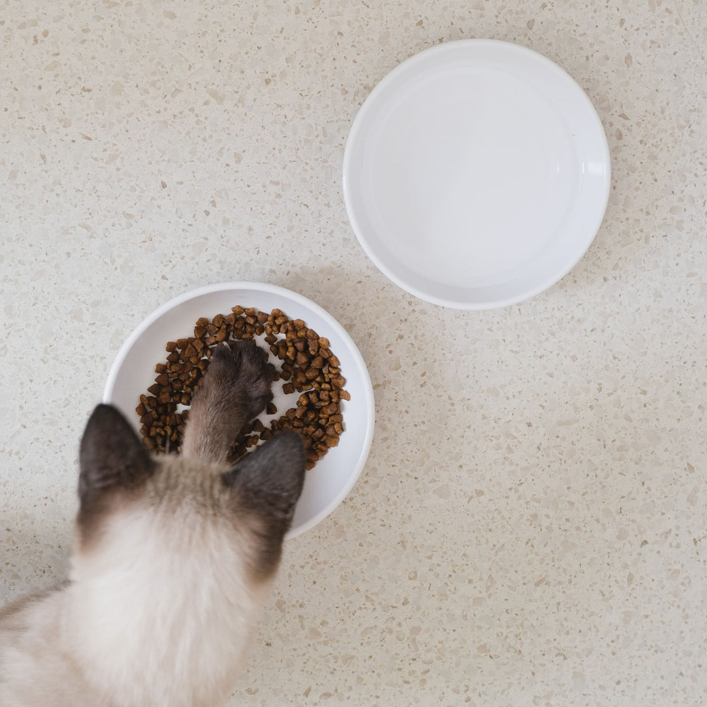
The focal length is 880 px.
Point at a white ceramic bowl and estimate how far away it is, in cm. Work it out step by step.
Pixel: (264, 299)
Edge pixels: (152, 314), (368, 448)
Size in the image = √((368 − 152)² + (448 − 314)²) = 254 px
Real size ≈ 14.6 cm
Distance from the camera = focal length × real size / size in the image = 880 × 14.6 / 254 = 50.6 cm
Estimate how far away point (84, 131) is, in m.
0.52
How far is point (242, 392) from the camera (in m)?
0.50
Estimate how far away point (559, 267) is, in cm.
51.2
